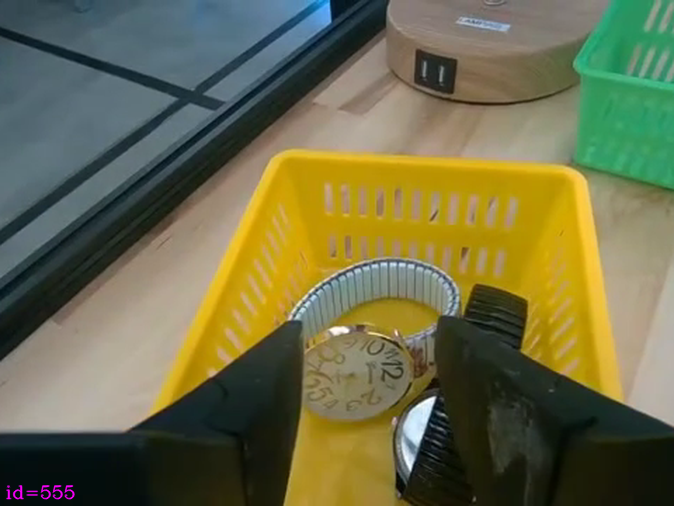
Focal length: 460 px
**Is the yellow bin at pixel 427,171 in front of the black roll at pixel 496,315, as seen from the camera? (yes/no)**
No

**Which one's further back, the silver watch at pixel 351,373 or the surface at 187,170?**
The surface at 187,170

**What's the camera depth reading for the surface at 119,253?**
9.1 inches

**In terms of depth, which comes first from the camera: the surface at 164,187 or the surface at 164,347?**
The surface at 164,347

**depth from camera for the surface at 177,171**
9.8 inches

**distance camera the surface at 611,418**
2.4 inches

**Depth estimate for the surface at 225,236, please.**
9.2 inches

